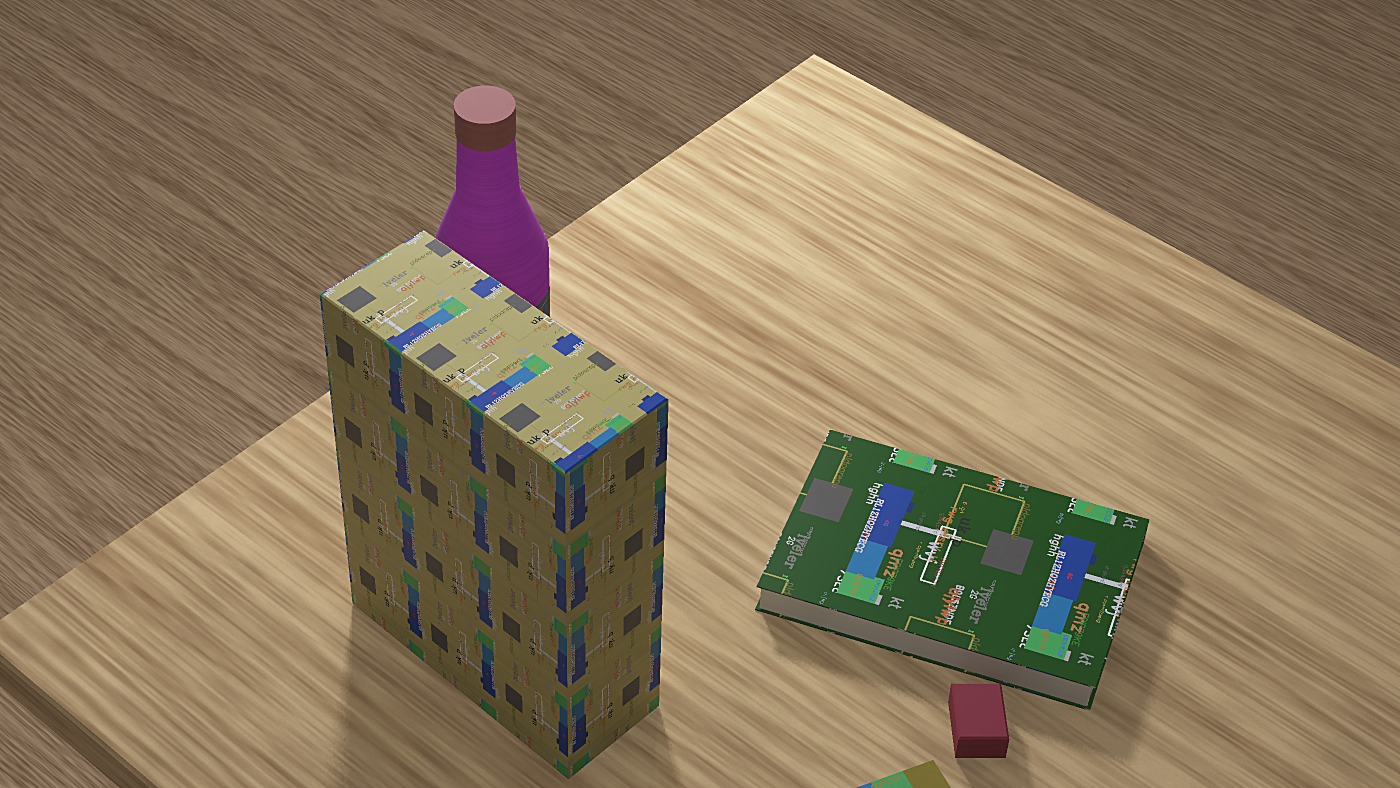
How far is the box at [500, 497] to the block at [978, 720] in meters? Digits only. 0.28
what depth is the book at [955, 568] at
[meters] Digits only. 1.26
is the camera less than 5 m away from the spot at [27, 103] Yes.
